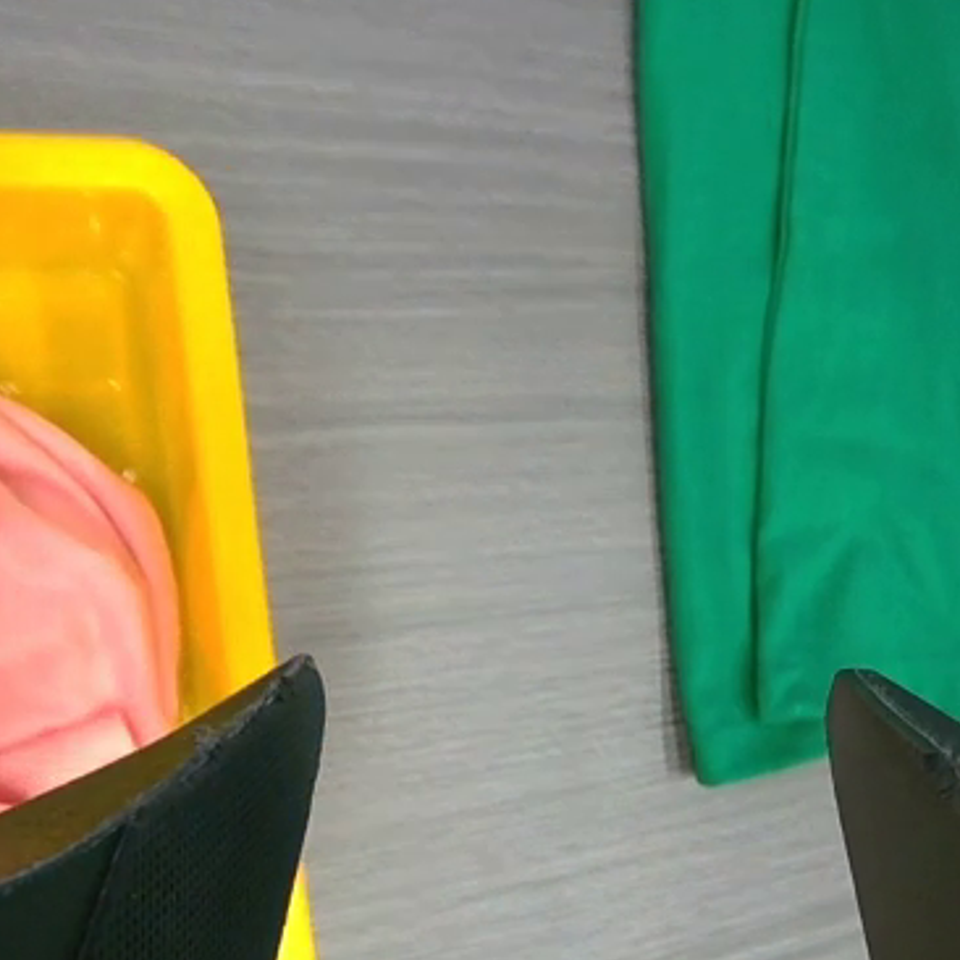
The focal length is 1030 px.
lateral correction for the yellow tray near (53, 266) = Left
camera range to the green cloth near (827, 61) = 0.39 m
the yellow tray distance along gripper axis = 0.15 m
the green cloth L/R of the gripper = Right
